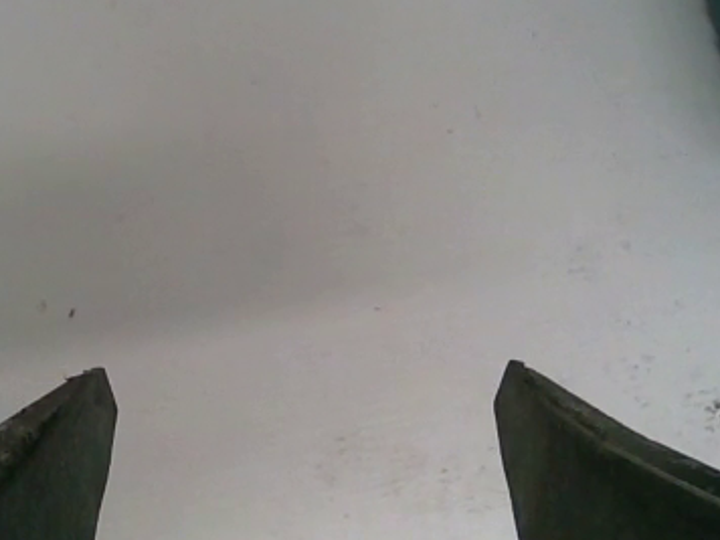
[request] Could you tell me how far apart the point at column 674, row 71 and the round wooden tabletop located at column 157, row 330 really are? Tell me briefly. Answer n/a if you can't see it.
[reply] n/a
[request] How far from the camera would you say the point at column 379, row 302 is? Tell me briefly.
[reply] Depth: 0.308 m.
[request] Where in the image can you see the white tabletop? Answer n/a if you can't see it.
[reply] column 251, row 90
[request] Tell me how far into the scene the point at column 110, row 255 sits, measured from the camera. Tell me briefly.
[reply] Its depth is about 0.296 m.
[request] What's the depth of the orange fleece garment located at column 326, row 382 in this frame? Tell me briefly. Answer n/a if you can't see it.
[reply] n/a
